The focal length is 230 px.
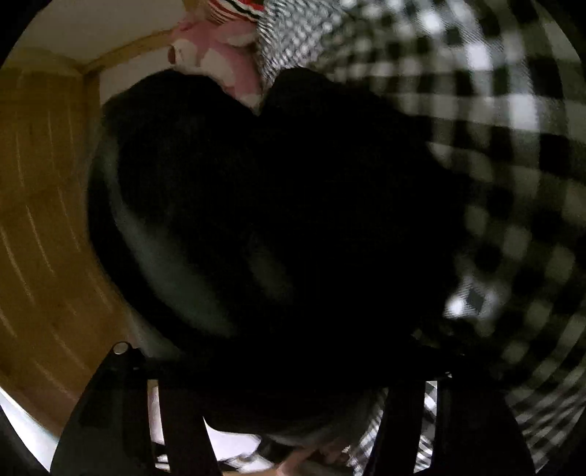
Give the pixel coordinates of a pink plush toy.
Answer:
(219, 62)

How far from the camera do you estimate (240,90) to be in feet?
1.476

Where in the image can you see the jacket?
(278, 204)

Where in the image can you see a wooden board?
(44, 219)
